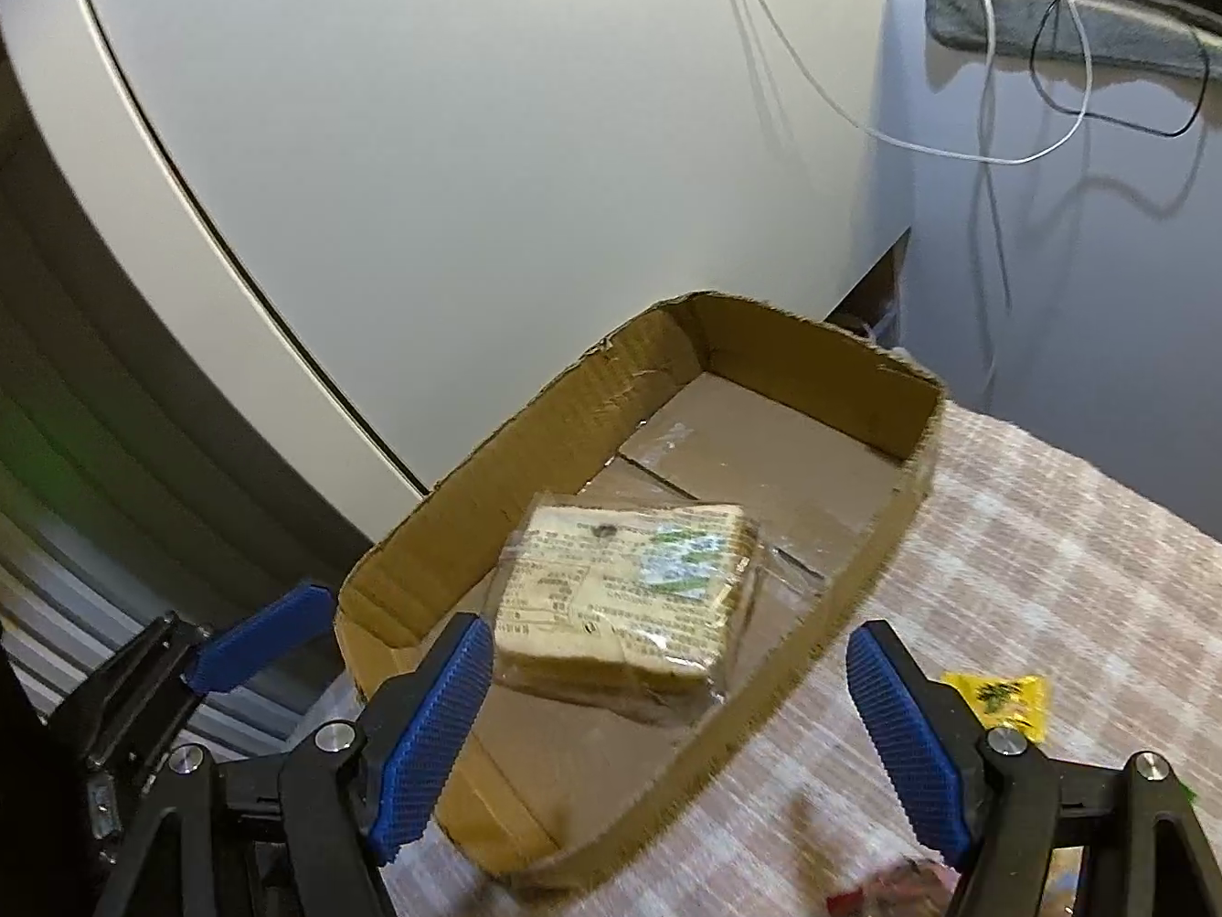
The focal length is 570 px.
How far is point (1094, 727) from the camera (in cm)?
16.3
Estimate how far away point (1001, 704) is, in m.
0.18
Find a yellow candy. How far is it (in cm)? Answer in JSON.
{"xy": [1001, 700], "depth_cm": 17.8}
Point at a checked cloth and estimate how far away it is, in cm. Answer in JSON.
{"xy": [1074, 559], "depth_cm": 20.8}
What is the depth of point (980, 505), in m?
0.24
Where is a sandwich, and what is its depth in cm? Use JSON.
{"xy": [635, 586], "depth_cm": 22.7}
